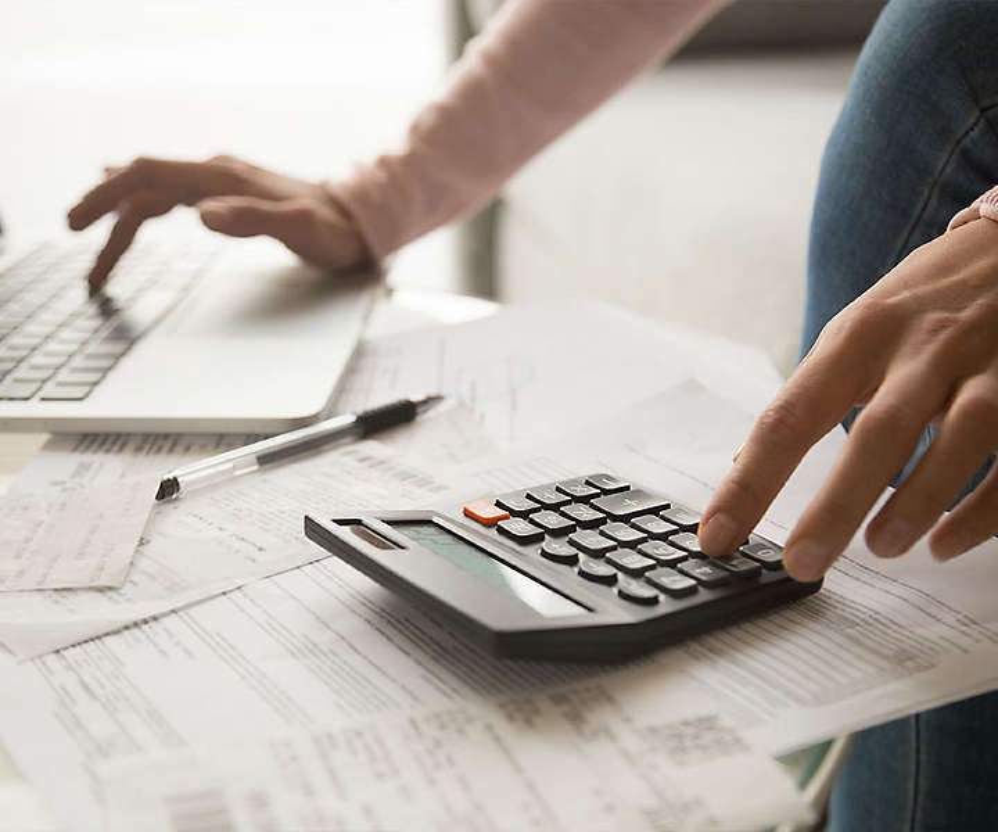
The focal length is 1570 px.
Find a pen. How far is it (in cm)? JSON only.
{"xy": [290, 445], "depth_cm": 67.8}
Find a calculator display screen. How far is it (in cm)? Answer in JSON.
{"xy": [488, 569], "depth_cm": 53.9}
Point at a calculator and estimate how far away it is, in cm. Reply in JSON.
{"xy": [563, 569], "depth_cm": 54.0}
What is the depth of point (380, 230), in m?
0.960
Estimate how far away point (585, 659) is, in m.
0.503
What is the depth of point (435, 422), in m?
0.731
